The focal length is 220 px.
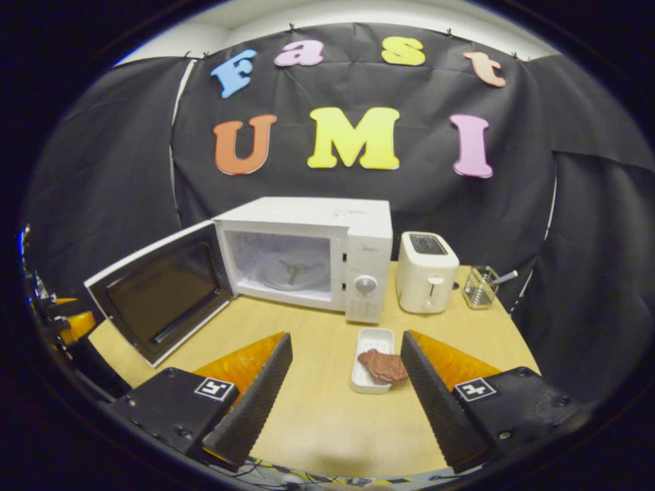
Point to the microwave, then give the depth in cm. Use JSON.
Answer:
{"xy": [310, 256], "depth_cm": 70.2}

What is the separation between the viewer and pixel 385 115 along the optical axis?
702mm

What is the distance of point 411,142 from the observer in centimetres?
71.5

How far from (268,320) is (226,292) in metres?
0.145

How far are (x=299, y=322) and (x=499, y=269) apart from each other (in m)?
0.904

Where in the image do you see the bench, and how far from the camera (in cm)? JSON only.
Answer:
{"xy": [324, 409], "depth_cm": 25.9}

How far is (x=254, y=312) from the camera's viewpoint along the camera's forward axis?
515 millimetres

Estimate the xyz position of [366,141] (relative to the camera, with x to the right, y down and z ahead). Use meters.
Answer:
(0.146, -0.469, 0.763)

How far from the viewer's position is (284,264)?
2.210 ft

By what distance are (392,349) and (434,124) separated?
0.880 m

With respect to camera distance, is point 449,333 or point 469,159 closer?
point 449,333

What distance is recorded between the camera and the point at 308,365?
1.180ft

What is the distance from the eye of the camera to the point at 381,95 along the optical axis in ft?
2.193

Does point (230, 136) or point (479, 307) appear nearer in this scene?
point (479, 307)

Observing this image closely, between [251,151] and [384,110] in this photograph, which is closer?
[384,110]

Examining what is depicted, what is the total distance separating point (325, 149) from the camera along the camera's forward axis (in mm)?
811

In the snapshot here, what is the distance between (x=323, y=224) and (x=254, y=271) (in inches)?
12.66

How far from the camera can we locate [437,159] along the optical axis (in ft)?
2.312

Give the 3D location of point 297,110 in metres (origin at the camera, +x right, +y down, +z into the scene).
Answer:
(-0.135, -0.653, 0.753)
